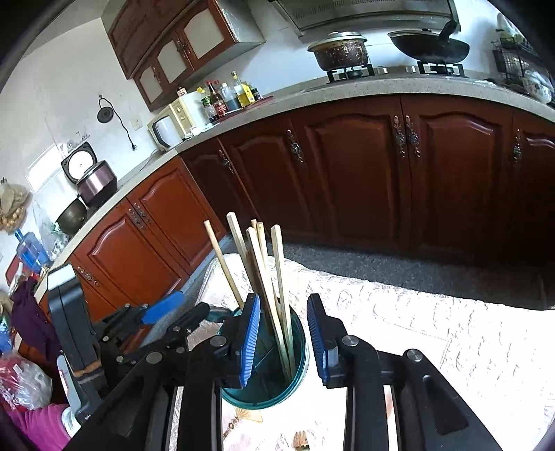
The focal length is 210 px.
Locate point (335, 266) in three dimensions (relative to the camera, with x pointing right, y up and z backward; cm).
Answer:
(28.2, -10.3, -105.3)

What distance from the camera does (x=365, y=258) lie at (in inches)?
39.52

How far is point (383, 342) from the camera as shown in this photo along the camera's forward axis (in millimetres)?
249

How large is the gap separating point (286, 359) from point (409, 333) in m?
0.167

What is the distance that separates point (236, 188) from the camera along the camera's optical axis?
3.721 feet

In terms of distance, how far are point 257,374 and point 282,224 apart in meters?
0.996

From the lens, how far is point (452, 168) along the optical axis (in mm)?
506

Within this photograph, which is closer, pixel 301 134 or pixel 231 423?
pixel 231 423

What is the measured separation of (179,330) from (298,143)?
0.782 metres

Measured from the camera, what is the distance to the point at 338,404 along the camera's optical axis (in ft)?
0.739

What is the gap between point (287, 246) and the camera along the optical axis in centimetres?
128.6

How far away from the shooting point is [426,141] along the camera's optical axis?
1.654 ft

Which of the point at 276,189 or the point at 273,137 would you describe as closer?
the point at 273,137

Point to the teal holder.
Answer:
(298,361)

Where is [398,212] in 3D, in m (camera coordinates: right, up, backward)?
(0.475, 0.138, -0.760)

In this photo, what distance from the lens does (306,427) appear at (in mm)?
213

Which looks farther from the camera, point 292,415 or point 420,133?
point 420,133

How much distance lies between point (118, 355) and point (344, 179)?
0.848 meters
